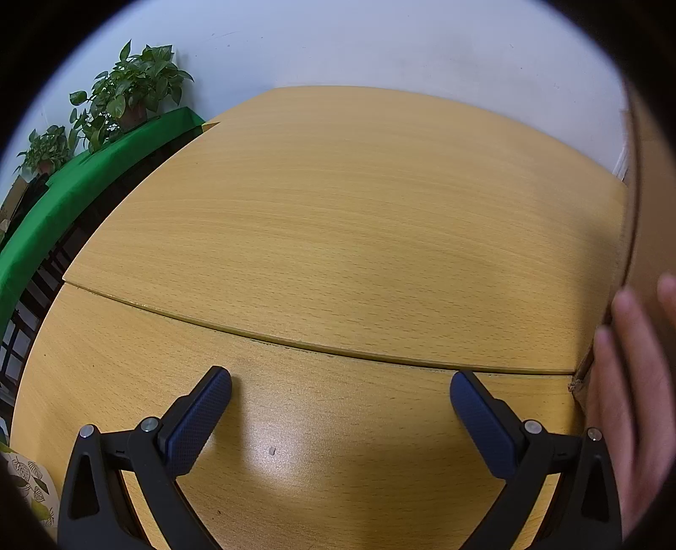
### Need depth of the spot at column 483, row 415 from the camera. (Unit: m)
0.07 m.

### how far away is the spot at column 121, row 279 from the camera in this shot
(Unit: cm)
15 cm.

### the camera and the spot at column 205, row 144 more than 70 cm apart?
No.

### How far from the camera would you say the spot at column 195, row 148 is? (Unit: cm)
28 cm.

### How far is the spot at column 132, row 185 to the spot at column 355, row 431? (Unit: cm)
88 cm.

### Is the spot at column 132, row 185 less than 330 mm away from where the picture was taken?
No.

